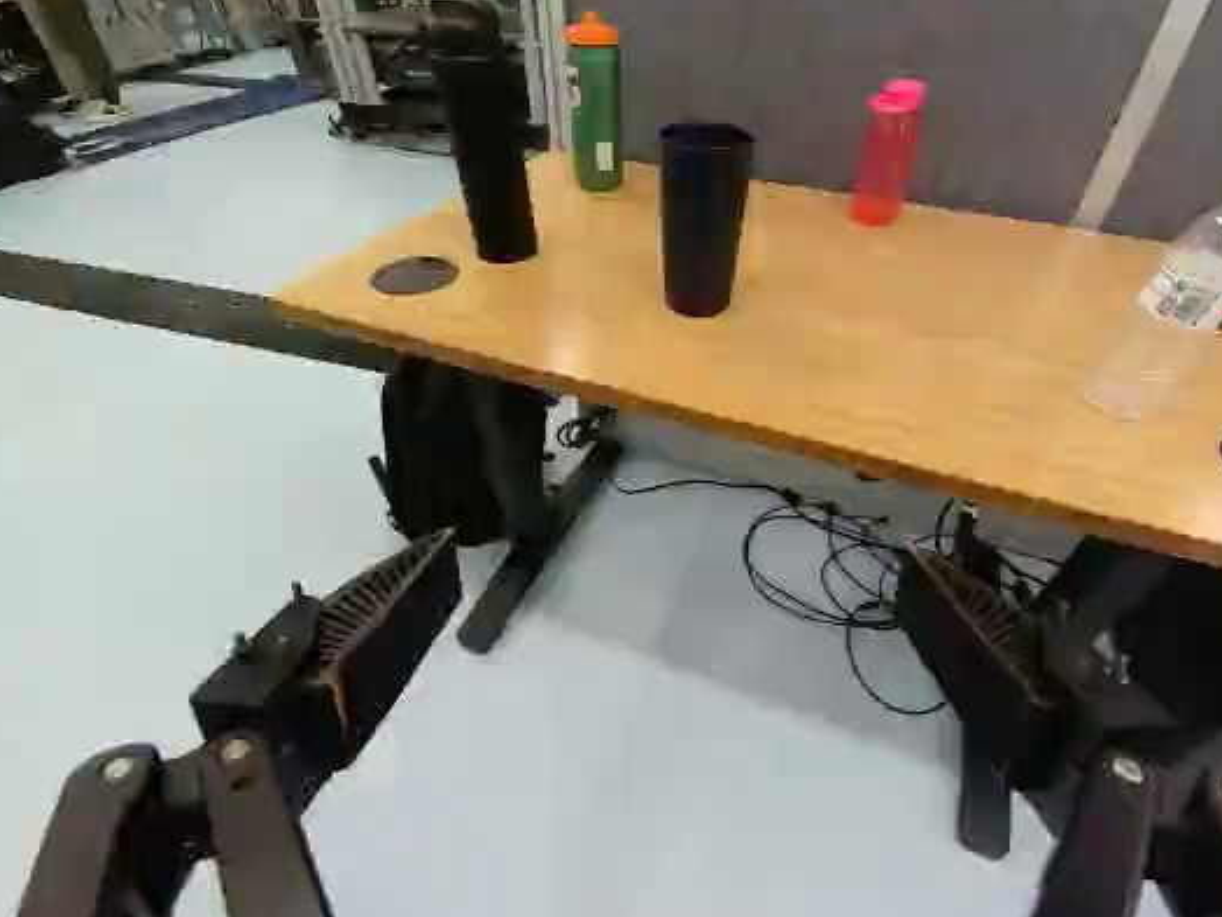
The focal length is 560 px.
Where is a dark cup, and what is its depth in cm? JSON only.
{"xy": [705, 157], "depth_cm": 46.6}
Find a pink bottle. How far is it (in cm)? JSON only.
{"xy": [896, 106], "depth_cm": 67.3}
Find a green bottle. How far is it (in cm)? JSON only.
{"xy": [595, 40], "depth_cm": 71.4}
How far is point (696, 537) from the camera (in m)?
1.16
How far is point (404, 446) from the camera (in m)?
1.05
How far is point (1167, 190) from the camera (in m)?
0.74
